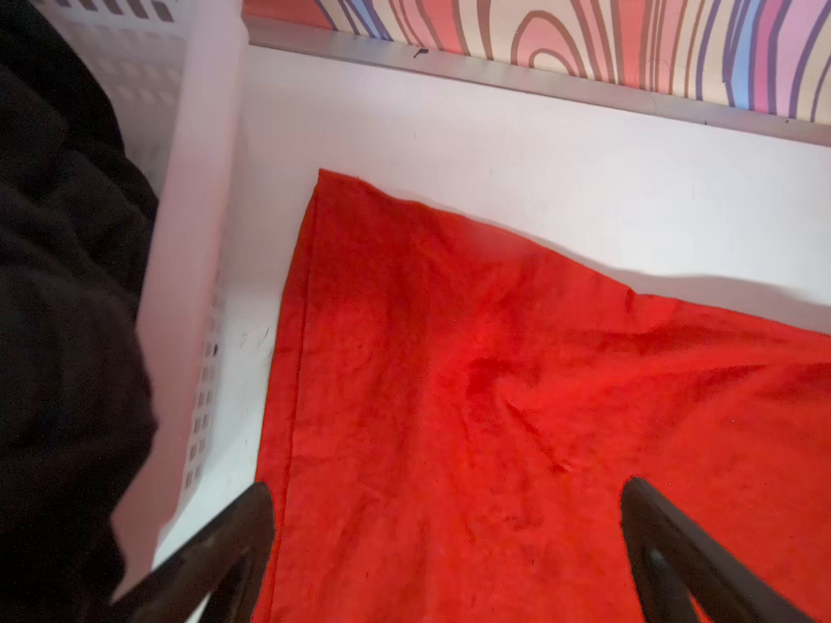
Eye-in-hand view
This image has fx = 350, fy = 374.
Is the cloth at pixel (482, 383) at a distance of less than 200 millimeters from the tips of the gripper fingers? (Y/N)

Y.

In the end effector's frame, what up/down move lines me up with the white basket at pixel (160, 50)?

The gripper should go 4.5 inches up.

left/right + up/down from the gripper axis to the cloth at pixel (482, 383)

It's 1.0 inches right and 1.6 inches down in the gripper's frame.

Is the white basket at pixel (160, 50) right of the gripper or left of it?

Left for the white basket at pixel (160, 50).

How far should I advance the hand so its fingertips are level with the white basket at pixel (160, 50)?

Roughly 5.5 inches ahead of the tips.

